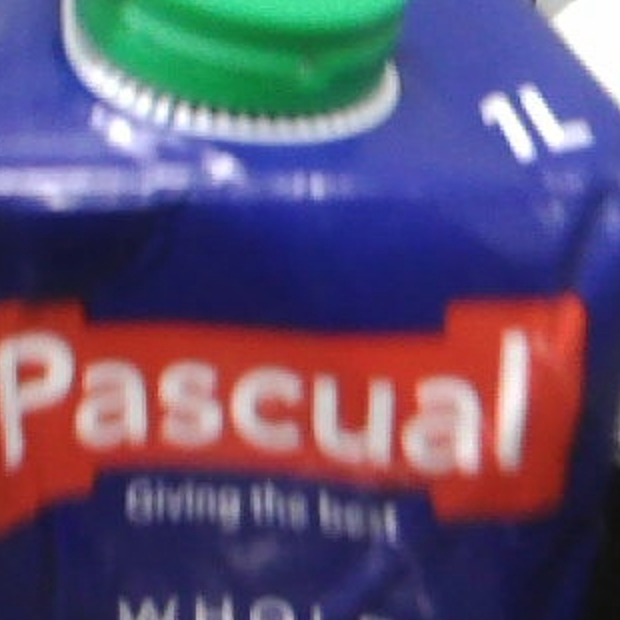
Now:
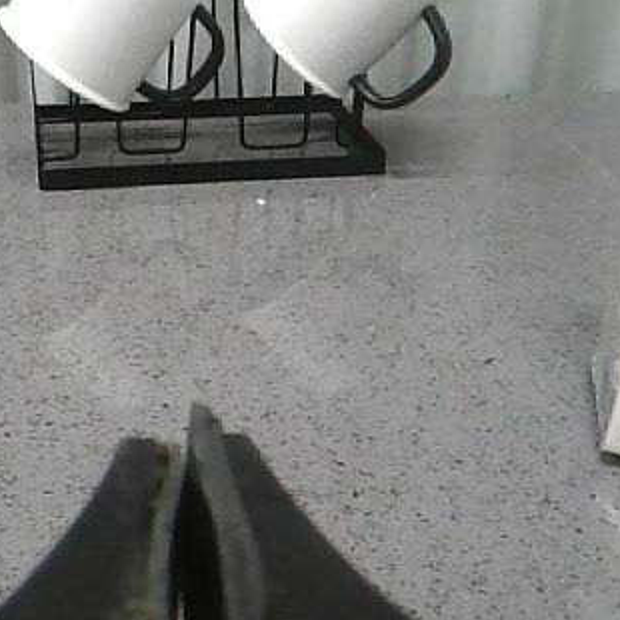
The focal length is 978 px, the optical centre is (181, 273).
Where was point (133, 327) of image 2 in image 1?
out of view
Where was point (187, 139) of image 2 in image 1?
hidden
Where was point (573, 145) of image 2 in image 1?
out of view
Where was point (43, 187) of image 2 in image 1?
hidden
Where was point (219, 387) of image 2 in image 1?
out of view
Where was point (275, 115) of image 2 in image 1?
hidden
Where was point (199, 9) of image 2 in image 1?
hidden
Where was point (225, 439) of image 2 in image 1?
on the gripper
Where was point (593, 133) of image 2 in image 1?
out of view
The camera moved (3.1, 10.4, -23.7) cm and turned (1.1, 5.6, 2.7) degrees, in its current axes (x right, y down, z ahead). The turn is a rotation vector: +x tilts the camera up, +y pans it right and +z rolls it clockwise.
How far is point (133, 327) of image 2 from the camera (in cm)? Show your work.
Same point in image 1: out of view, so can't triangulate
Estimated depth ≈ 46.5 cm
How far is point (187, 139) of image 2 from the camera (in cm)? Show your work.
Same point in image 1: hidden, so can't triangulate
Estimated depth ≈ 69.0 cm
